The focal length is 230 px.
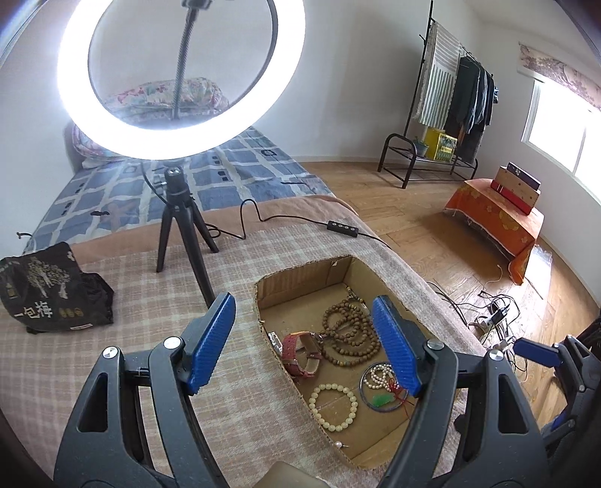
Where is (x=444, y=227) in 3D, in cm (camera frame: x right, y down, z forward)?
(92.8, -6.0, 129.4)

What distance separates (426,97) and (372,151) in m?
0.769

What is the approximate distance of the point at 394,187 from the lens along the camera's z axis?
166.5 centimetres

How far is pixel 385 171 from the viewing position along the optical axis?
1.919m

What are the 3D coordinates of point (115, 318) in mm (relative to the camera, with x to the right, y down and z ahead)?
(-281, 124, 250)

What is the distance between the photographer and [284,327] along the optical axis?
0.295m

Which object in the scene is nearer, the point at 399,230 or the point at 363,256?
the point at 363,256

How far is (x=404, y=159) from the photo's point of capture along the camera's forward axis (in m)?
2.129

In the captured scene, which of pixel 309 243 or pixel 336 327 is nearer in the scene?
pixel 336 327

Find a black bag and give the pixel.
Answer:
[53,289]

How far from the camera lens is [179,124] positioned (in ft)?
0.635

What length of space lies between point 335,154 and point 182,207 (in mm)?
1802

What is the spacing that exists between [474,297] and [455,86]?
1830mm

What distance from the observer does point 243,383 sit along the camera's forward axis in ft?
0.751

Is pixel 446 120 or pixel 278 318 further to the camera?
pixel 446 120

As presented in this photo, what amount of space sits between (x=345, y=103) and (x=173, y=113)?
5.804 ft

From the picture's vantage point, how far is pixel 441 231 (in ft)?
4.089

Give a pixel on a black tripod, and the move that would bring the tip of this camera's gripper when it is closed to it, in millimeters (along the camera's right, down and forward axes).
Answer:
[180, 210], offset (-149, -67, 130)

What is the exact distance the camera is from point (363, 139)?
1887 millimetres
